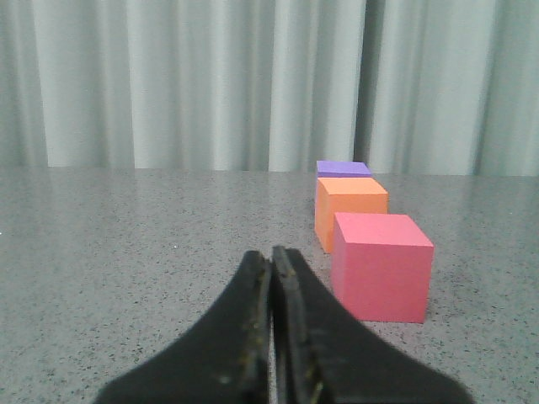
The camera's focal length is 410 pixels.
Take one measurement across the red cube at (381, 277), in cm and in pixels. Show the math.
True span ≈ 8.3 cm
Opposite edges: (379, 321), (384, 214)
Apparent span = √((384 − 379)² + (321 − 214)²) = 107 px
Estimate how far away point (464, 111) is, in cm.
70.3
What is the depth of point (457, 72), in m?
0.692
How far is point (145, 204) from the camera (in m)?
0.530
